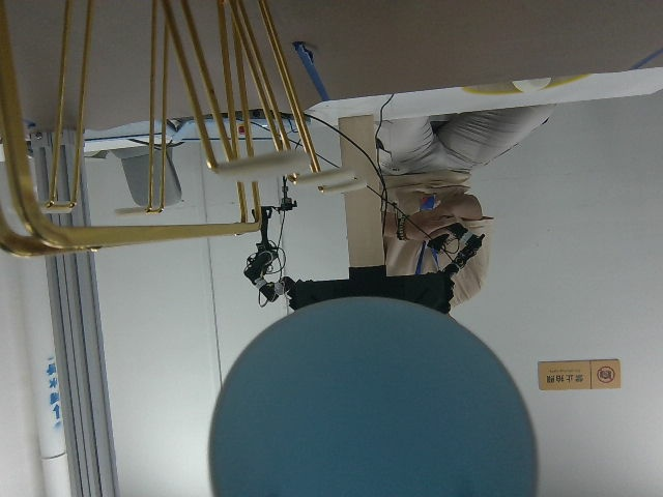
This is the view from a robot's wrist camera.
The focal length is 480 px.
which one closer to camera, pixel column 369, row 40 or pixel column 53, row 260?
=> pixel column 369, row 40
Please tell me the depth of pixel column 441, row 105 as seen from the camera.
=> 47.7 inches
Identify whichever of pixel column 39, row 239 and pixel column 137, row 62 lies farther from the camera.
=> pixel column 137, row 62
